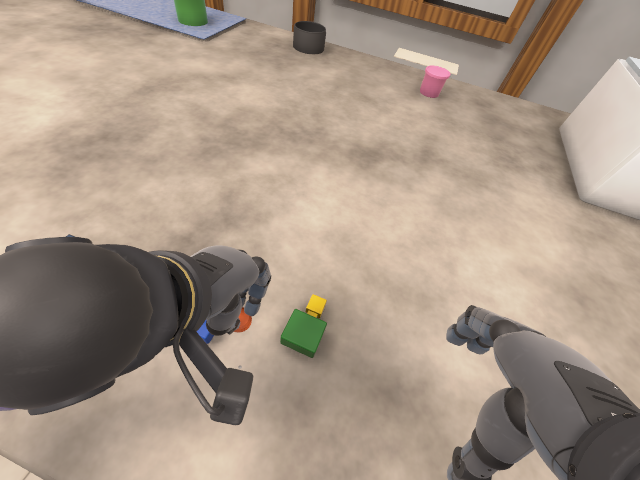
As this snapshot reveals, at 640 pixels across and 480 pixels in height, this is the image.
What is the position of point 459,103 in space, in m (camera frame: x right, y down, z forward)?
(0.489, -0.478, 1.018)

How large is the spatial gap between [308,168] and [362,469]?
573 millimetres

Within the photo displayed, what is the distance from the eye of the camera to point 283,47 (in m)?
1.119

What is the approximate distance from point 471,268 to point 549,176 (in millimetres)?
475

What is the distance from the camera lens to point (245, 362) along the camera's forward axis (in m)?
0.416

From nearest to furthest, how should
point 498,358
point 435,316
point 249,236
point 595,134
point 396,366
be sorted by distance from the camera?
point 498,358, point 396,366, point 435,316, point 249,236, point 595,134

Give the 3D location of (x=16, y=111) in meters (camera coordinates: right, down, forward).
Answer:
(-0.718, -0.304, 0.688)

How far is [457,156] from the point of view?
0.812 meters

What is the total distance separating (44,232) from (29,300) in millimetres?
546

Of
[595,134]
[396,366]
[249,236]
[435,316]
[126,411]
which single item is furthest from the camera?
[595,134]

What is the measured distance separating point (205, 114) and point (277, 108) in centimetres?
20.0

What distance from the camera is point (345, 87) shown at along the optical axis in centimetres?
98.1

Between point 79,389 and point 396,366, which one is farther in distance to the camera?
point 396,366

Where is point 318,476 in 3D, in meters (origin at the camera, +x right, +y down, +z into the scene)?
(-0.002, 0.284, 0.349)

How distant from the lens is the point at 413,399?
0.415 metres

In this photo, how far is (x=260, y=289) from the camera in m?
0.322

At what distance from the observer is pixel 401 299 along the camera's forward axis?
0.512 metres

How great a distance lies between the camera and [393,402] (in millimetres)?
409

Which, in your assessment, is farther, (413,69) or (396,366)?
(413,69)

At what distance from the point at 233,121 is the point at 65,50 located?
621 millimetres

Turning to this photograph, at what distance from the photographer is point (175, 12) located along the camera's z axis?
3.828 feet

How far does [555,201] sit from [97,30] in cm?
152.8

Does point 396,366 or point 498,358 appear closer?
point 498,358
